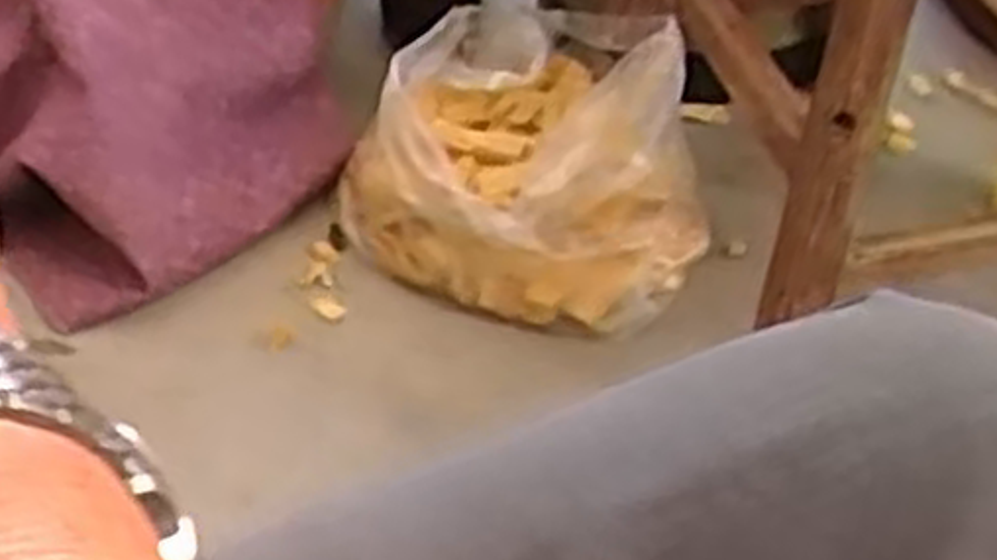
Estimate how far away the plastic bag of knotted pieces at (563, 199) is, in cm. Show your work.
Edge pixels: (330, 229), (709, 229)
Actual size ≈ 27.2 cm
Size in the image = 709 − 330 = 379 px
Focal length ≈ 1510 px
Distance = focal length × actual size / size in the image = 1510 × 27.2 / 379 = 108.4 cm
